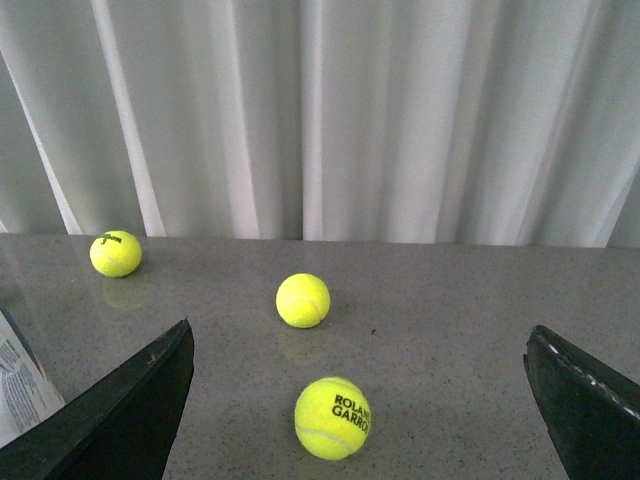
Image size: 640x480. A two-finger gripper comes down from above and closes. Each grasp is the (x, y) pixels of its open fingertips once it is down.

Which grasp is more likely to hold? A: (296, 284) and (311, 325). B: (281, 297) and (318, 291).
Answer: A

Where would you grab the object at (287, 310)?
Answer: [[273, 313], [332, 292]]

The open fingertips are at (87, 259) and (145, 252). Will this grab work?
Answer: Yes

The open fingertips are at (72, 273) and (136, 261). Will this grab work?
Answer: No

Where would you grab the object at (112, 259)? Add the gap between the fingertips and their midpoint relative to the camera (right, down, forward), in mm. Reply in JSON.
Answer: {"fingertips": [[86, 261], [146, 250]], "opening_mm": 83, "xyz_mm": [-301, 16, 587]}

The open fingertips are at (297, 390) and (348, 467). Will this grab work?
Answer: Yes

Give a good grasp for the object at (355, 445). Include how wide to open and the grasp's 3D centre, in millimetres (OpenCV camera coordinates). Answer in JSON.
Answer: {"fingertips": [[282, 417], [382, 424]], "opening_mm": 88, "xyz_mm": [10, 156, 351]}

